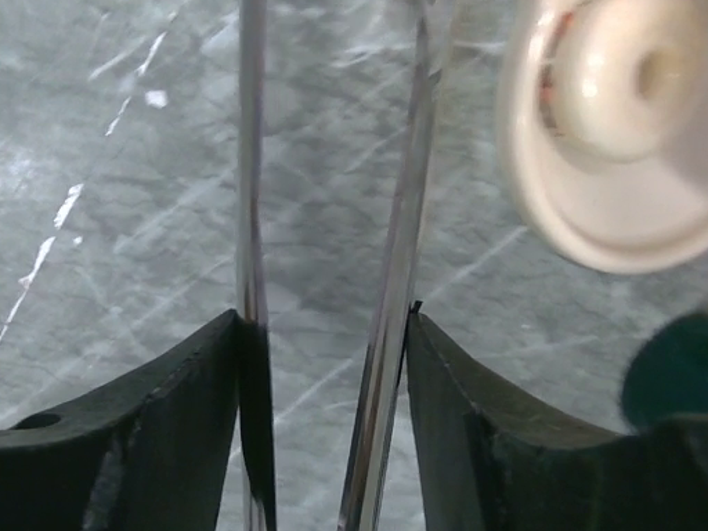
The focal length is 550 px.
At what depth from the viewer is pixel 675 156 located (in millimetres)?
260

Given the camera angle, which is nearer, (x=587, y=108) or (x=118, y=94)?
(x=118, y=94)

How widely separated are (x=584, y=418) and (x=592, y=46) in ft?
0.681

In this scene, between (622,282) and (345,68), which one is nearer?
(345,68)

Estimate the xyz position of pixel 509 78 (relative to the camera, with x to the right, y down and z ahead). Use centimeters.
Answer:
(6.4, -7.7, 22.2)

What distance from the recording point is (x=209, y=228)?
0.705 ft

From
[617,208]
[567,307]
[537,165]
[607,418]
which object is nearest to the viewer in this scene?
[537,165]

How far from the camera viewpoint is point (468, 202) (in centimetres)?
24.5

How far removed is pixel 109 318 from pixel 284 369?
7.7 centimetres

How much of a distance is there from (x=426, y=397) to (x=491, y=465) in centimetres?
4.9

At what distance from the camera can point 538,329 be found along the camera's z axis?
11.10 inches

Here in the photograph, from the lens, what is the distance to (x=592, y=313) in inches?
11.37

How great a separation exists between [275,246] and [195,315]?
0.044 m

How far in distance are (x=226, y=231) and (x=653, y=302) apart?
0.232 meters

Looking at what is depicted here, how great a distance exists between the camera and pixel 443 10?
0.697 ft

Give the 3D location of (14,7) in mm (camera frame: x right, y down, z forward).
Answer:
(-111, -84, 172)

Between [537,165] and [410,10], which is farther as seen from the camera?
[537,165]

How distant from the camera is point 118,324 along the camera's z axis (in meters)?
0.218

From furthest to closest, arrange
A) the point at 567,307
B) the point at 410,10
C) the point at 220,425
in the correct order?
the point at 567,307
the point at 410,10
the point at 220,425

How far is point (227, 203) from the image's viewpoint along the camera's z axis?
214 millimetres

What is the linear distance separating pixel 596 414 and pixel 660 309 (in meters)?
0.070

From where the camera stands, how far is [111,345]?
21.9cm

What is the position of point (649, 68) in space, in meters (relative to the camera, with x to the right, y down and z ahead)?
(0.114, -0.076, 0.210)
